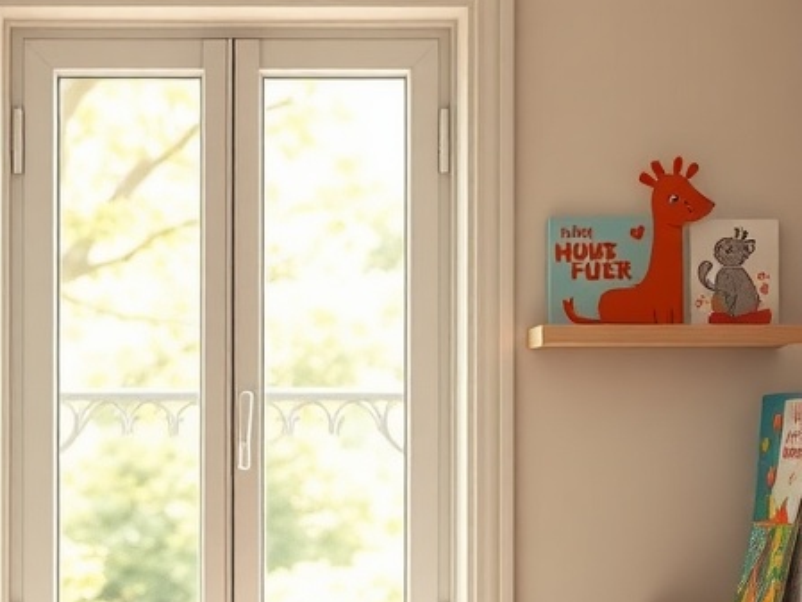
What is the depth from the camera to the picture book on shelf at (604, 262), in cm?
284.0
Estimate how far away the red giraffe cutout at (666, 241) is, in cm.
282.2
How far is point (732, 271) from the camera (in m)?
2.832
